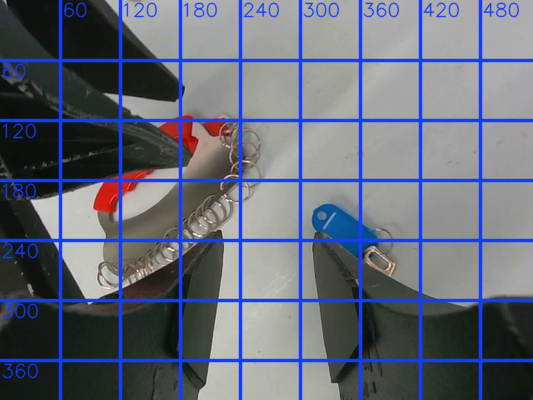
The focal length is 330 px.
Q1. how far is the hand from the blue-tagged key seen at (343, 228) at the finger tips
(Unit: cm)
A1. 8.4

